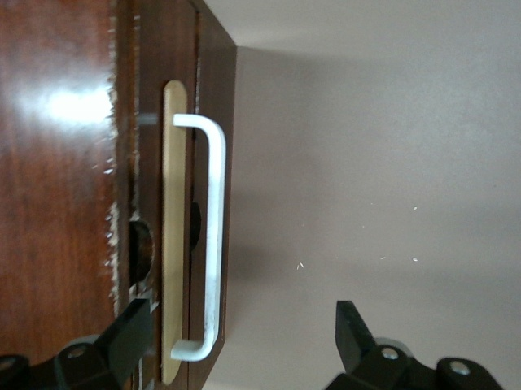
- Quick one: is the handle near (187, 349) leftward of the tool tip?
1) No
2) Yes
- 2) Yes
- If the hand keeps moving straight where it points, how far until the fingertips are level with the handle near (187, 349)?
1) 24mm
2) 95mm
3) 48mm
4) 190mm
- 3) 48mm
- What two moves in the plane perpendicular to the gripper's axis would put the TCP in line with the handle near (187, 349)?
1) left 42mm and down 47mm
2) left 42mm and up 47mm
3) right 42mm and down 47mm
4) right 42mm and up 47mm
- 1) left 42mm and down 47mm
